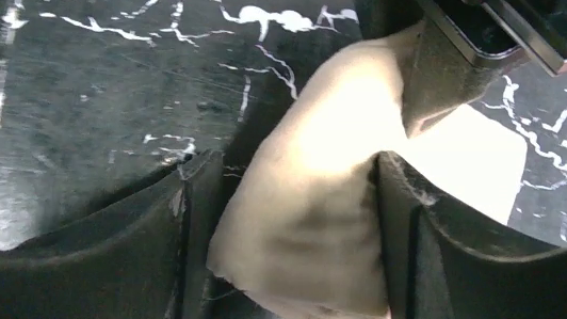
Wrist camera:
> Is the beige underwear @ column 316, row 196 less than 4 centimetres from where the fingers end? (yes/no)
Yes.
